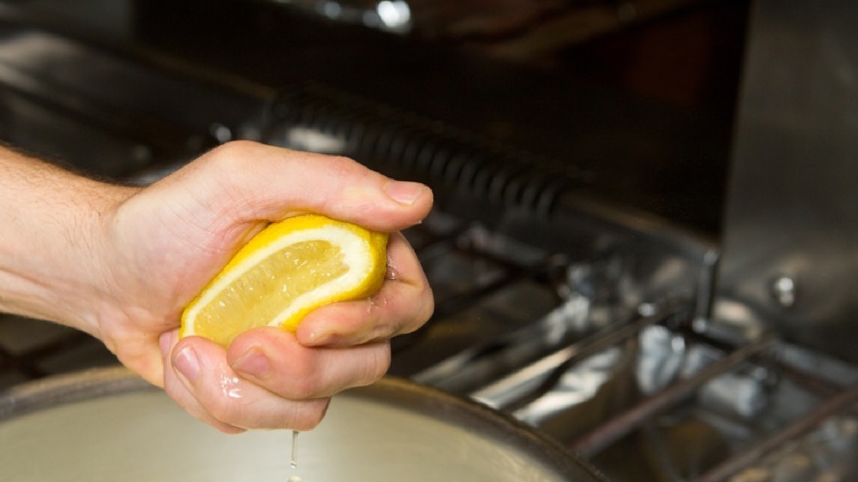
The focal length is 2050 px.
<question>Report the longest visible dimension of the lemon half.
A) 4 centimeters
B) 7 centimeters
C) 2 centimeters
D) 3 centimeters</question>
<answer>B</answer>
